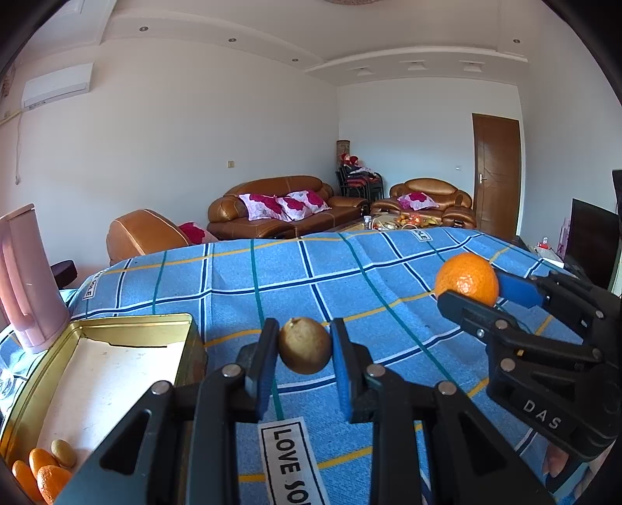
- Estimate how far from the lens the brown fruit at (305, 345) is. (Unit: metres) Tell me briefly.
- From the lens, the brown fruit at (305, 345) is about 0.101 m away.
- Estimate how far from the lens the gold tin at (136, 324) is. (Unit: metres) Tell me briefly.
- From the lens, the gold tin at (136, 324) is about 0.213 m away.
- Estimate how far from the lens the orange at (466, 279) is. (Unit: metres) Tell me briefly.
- From the lens, the orange at (466, 279) is about 0.116 m away.
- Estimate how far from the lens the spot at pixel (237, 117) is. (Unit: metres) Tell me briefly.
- From the lens, the spot at pixel (237, 117) is about 2.496 m away.
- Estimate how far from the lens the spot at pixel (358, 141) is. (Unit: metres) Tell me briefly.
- From the lens, the spot at pixel (358, 141) is about 3.965 m away.
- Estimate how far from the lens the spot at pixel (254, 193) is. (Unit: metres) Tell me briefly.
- From the lens, the spot at pixel (254, 193) is about 2.679 m away.
